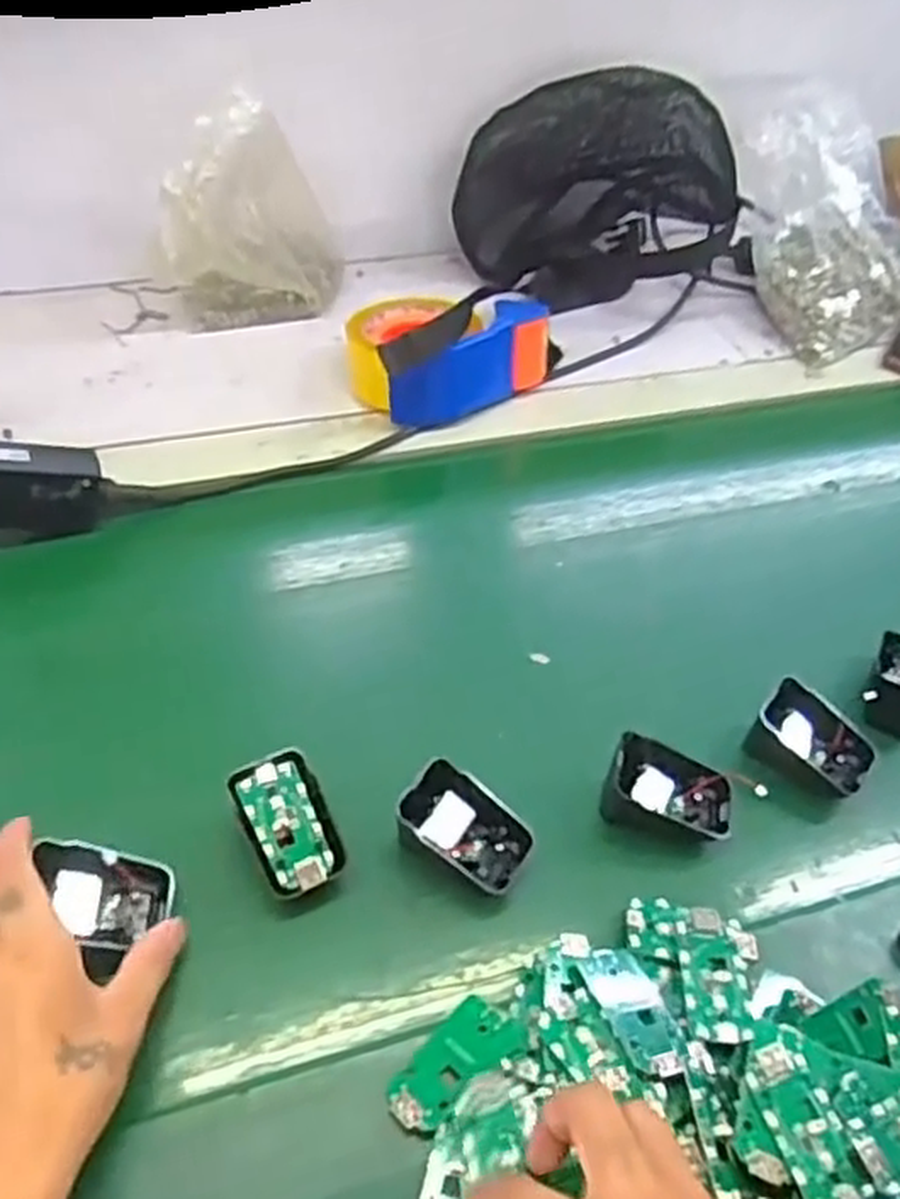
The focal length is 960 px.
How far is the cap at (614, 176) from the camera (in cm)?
86.1
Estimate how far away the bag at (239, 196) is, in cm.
77.3
